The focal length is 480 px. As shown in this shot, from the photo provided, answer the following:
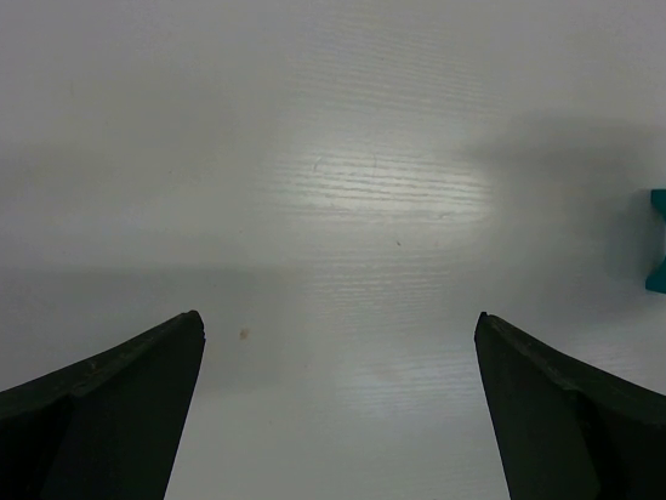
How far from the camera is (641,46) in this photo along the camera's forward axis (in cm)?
31.6

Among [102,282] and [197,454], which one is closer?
[102,282]

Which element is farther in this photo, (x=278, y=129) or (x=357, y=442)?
(x=357, y=442)

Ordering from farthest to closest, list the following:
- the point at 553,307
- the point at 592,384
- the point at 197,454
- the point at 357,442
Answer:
the point at 553,307
the point at 357,442
the point at 197,454
the point at 592,384

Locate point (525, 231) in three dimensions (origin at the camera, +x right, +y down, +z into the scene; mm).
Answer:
(129, -13, 310)

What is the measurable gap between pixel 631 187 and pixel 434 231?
0.16 metres

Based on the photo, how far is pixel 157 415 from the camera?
0.12 m

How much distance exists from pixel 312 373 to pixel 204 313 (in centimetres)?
7.3

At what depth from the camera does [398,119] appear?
28.1 centimetres

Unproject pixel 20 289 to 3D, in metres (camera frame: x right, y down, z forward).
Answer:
(-0.156, 0.020, 0.244)

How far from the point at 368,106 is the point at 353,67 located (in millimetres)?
23

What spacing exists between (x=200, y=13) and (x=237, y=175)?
0.272 feet

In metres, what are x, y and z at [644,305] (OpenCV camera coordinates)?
(0.235, 0.042, 0.343)

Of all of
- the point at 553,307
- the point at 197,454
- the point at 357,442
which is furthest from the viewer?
the point at 553,307

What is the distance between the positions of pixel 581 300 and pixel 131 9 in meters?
0.33

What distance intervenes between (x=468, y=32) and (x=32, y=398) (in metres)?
0.29

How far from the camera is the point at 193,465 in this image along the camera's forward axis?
27.4 cm

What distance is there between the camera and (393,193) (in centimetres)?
28.5

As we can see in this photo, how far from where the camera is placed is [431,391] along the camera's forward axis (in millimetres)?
307

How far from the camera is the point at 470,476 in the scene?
12.70 inches

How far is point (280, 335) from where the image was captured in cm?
27.8

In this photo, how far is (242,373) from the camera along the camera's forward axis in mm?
275
